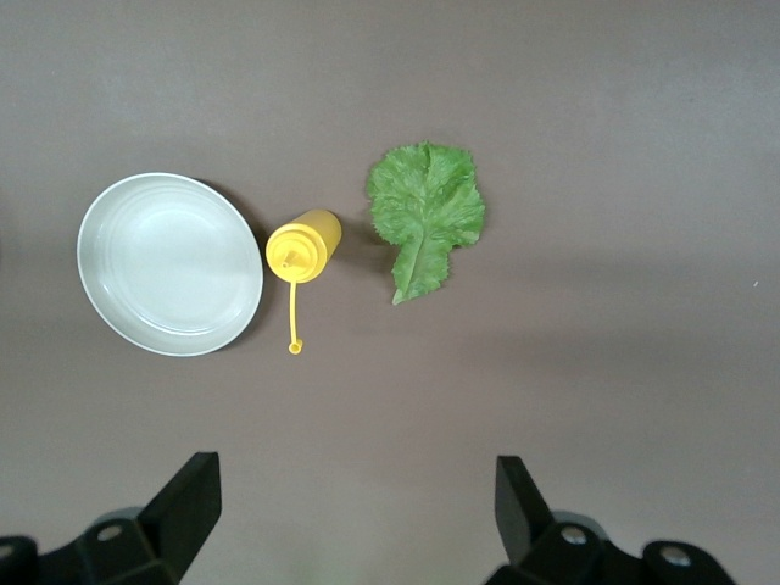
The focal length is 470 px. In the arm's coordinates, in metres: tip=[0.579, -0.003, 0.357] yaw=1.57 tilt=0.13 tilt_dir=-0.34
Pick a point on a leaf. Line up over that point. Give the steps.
Leaf: at (427, 200)
Going straight down, the gripper lands at: (393, 274)
Error right in the picture ≈ 0.034 m
Error up in the picture ≈ 0.075 m
Picture right, in the arm's axes = (cos(yaw), sin(yaw)) = (cos(1.57), sin(1.57)) = (0.001, 1.000)
Picture up, in the arm's axes = (-sin(yaw), cos(yaw)) = (-1.000, 0.001)
Move = error right × picture right + error up × picture up = 0.034 × (0.001, 1.000) + 0.075 × (-1.000, 0.001) = (-0.075, 0.034) m
Goal = tip + move = (0.579, -0.003) + (-0.075, 0.034) = (0.504, 0.031) m
Length of the move = √((-0.075)² + 0.034²) = 0.082 m
Lined up before moving (within 0.02 m)? 0.082 ≥ 0.02, so no
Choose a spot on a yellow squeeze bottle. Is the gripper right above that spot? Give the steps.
Yellow squeeze bottle: at (299, 250)
Going straight down, the gripper lands at: (393, 274)
Error right in the picture ≈ -0.067 m
Error up in the picture ≈ 0.045 m
Picture right, in the arm's axes = (cos(yaw), sin(yaw)) = (cos(1.57), sin(1.57)) = (0.001, 1.000)
Picture up, in the arm's axes = (-sin(yaw), cos(yaw)) = (-1.000, 0.001)
Move = error right × picture right + error up × picture up = -0.067 × (0.001, 1.000) + 0.045 × (-1.000, 0.001) = (-0.045, -0.067) m
Goal = tip + move = (0.579, -0.003) + (-0.045, -0.067) = (0.534, -0.070) m
Length of the move = √((-0.045)² + (-0.067)²) = 0.081 m
Lined up (within 0.02 m)? 0.081 ≥ 0.02, so no
